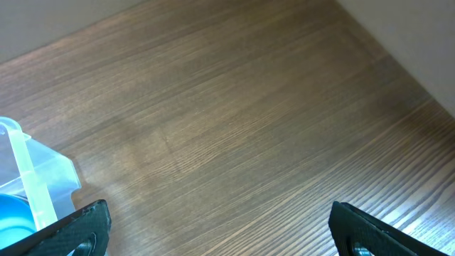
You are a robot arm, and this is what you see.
- How far away is the blue bowl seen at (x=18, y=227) from the hand's fingertips? Give it in centimeters.
= 38.2
- What direction, left or right, puts the gripper in line with the container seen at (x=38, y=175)?
= left
- How far is the container beyond where the jaws currently end, along the gripper axis? Give it in centimeters.
= 15.0
